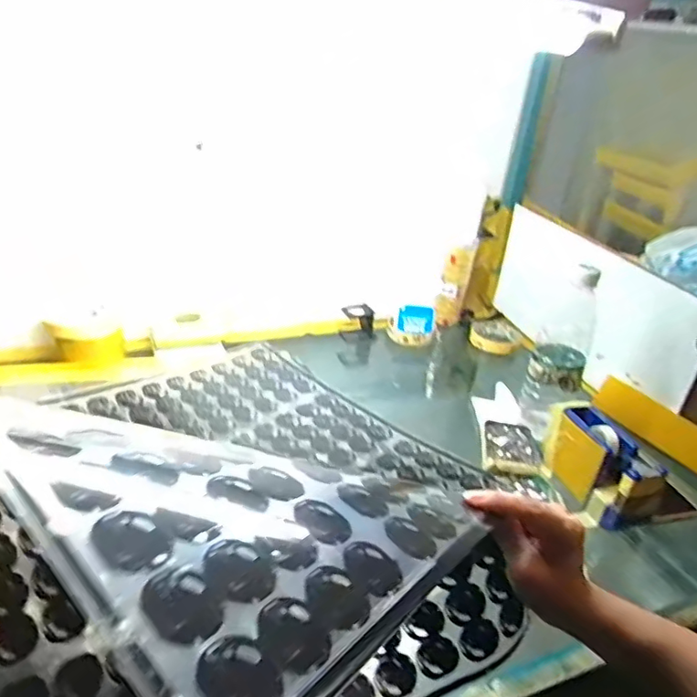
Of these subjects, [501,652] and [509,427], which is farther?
[509,427]

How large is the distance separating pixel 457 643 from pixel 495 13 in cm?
84.5

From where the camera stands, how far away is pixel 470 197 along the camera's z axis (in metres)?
1.014

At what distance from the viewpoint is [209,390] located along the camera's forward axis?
2.362 feet

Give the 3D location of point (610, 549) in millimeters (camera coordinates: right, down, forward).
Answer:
(387, 297, 835)

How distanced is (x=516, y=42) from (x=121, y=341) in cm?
74.7

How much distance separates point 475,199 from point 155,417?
0.670m

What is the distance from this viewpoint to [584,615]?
1.333 ft

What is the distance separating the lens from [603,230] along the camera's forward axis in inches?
40.73

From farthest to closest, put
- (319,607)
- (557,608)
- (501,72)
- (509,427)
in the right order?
(501,72) > (509,427) > (557,608) > (319,607)

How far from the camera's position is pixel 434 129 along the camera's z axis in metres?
1.003

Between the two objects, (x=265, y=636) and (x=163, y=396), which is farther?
(x=163, y=396)

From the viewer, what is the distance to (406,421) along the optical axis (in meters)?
1.050

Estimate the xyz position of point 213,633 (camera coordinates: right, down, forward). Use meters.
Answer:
(-0.049, 0.104, 0.206)

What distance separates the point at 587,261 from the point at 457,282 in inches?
8.60

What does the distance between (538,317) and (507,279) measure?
0.099 m

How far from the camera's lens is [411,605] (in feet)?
0.858

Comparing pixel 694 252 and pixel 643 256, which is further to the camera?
pixel 643 256

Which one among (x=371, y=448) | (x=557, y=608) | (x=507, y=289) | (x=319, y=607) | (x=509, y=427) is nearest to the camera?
(x=319, y=607)

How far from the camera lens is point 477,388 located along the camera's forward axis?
1196 millimetres

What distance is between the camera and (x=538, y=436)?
28.89 inches

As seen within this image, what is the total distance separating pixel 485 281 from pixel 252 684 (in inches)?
38.41

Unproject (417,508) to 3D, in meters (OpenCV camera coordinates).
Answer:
(0.042, 0.096, 0.340)
